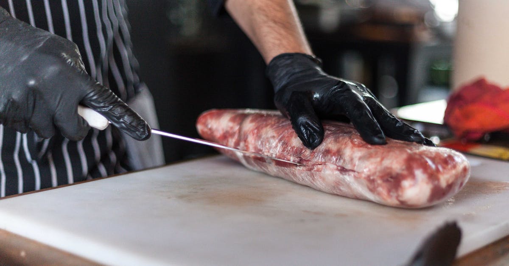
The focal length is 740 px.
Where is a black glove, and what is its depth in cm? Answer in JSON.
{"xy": [331, 102], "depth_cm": 80.0}
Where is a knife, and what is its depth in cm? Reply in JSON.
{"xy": [104, 124], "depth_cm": 72.7}
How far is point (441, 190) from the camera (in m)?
0.686
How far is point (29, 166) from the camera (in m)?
0.832
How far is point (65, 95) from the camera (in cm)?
71.7
